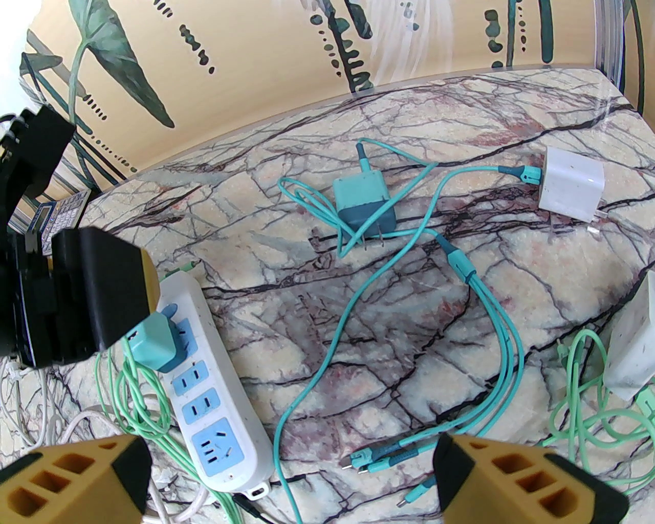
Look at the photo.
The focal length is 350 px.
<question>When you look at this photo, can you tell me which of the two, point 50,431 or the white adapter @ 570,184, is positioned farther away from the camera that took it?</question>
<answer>Point 50,431</answer>
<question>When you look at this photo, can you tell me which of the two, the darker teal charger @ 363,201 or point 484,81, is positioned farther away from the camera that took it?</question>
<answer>Point 484,81</answer>
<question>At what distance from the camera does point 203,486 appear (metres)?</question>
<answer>0.212 m</answer>
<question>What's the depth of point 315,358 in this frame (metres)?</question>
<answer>0.235 m</answer>
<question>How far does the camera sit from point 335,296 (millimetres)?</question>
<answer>253 mm</answer>
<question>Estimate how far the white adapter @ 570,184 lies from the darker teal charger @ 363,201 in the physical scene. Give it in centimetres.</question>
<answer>16.5 cm</answer>
